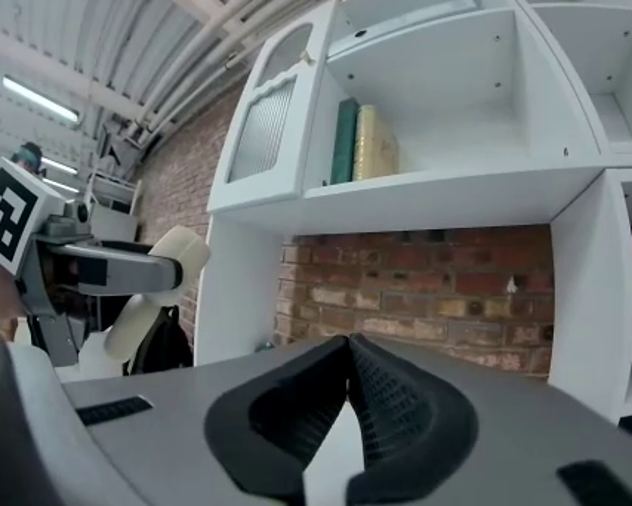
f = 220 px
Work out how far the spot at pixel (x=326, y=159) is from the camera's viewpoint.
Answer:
16.3 in.
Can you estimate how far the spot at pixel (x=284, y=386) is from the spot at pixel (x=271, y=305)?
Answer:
25.8 in.
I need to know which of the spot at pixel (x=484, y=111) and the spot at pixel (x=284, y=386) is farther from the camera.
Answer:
The spot at pixel (x=484, y=111).
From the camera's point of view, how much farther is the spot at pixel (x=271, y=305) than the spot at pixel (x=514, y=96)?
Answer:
15.5 in.
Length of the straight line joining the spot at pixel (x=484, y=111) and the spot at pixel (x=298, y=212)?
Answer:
20.4 in.
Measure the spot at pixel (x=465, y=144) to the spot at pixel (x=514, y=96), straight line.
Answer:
6.5 in.
